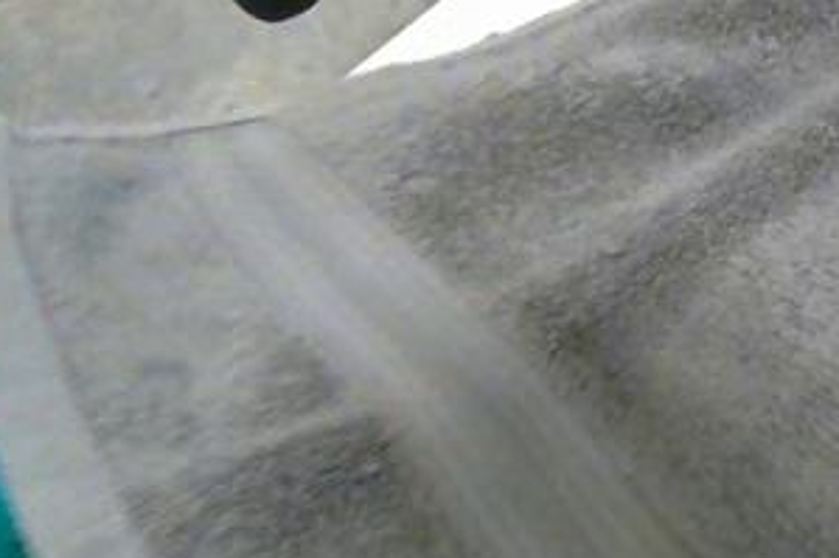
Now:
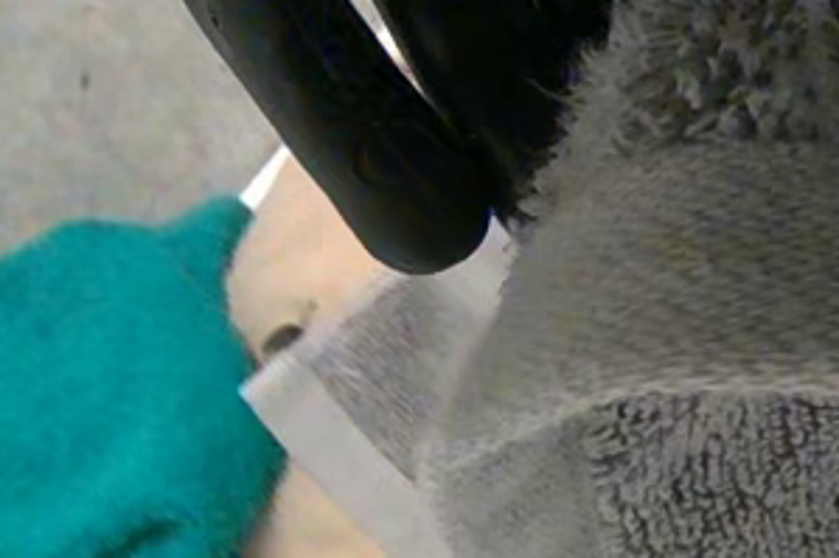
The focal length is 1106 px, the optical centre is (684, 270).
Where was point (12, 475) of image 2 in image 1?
out of view
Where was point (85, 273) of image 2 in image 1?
out of view
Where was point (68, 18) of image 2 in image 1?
out of view
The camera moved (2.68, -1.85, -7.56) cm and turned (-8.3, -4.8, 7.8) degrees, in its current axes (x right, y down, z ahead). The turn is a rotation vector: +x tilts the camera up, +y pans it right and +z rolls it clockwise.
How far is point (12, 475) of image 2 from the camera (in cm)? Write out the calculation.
Same point in image 1: out of view, so can't triangulate
Estimated depth ≈ 32.9 cm
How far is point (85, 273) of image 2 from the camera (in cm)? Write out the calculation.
Same point in image 1: out of view, so can't triangulate
Estimated depth ≈ 37.2 cm
